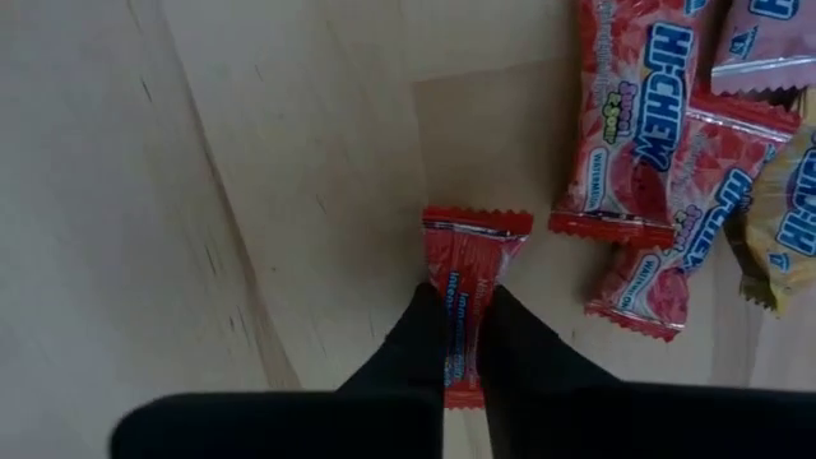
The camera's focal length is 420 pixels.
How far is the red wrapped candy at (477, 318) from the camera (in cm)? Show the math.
Physical span ≈ 4.5 cm
Edges: (477, 209), (477, 408)
Span in the image = 408 − 209 = 199 px
Distance from the camera = focal length × physical span / span in the image = 420 × 4.5 / 199 = 9.5 cm
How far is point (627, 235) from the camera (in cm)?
9.8
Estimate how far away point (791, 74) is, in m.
0.087
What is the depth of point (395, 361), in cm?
6.7
